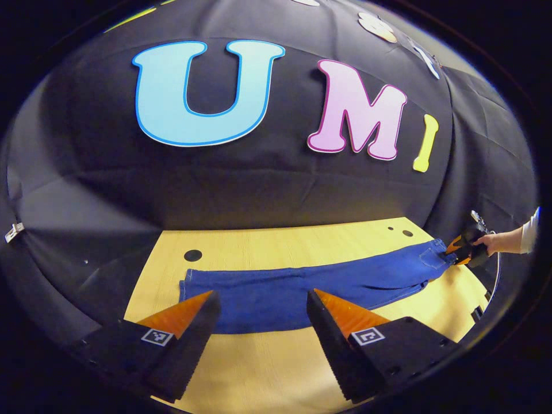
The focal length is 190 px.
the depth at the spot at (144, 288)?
Approx. 0.328 meters
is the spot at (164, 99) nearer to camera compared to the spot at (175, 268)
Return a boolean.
True
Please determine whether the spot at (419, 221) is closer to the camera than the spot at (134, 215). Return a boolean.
False
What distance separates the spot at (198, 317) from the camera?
Approx. 0.098 meters
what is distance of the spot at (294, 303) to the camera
Approx. 0.360 meters
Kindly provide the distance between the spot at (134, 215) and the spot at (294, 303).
Approx. 0.538 meters
